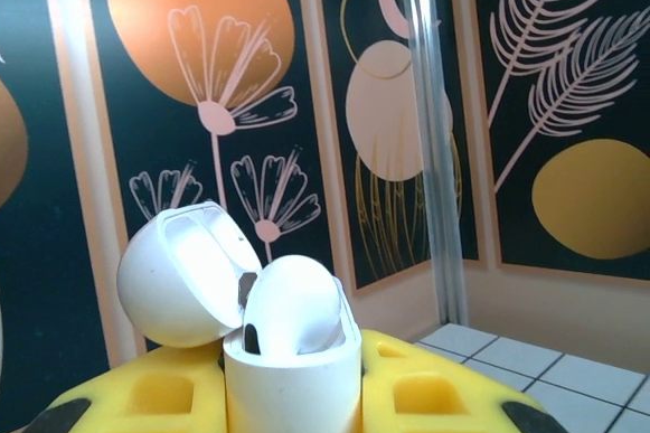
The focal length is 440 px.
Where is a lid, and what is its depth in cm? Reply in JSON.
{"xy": [179, 276], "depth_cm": 6.7}
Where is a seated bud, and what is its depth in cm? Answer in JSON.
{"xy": [292, 307], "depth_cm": 6.8}
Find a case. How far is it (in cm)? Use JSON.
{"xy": [292, 405], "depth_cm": 6.0}
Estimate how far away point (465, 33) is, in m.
0.769
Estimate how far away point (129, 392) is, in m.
0.065
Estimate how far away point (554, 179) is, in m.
0.696
